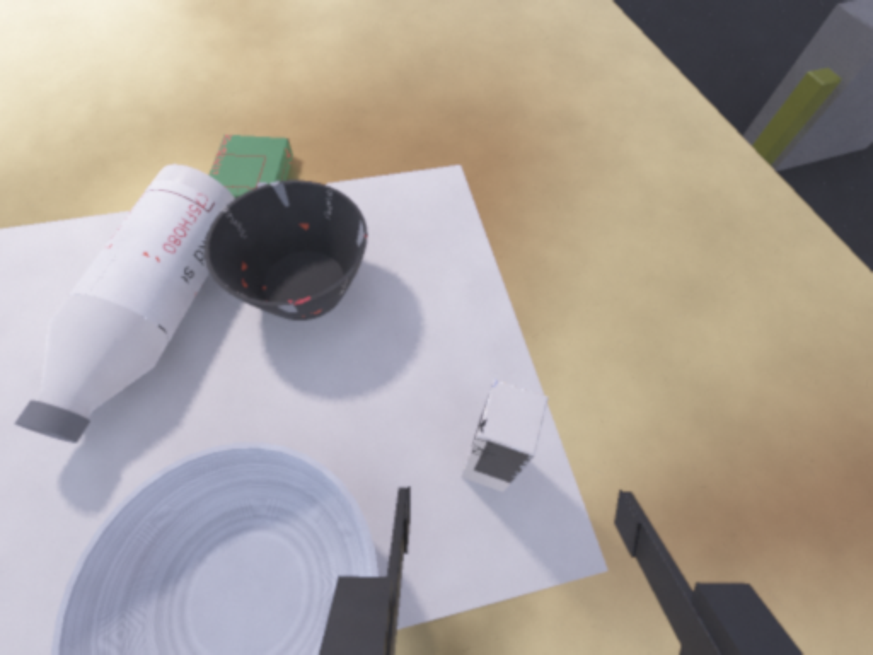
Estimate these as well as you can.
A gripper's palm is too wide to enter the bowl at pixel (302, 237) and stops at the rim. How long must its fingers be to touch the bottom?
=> Approximately 50 mm
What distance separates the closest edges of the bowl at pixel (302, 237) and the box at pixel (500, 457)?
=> Approximately 111 mm
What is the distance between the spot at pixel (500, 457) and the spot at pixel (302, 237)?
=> Approximately 220 mm
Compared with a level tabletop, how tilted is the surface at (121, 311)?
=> Approximately 36 degrees
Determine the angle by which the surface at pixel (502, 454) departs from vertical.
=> Approximately 0 degrees
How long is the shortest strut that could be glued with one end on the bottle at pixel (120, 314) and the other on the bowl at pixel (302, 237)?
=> Approximately 12 mm
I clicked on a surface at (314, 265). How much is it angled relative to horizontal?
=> Approximately 0 degrees
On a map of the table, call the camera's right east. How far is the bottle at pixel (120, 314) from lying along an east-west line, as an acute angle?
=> Approximately 77 degrees
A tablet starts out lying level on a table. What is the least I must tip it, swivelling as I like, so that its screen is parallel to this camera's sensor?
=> Approximately 29 degrees
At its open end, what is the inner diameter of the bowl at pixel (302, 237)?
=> Approximately 95 mm
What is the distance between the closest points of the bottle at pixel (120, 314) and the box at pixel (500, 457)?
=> Approximately 196 mm
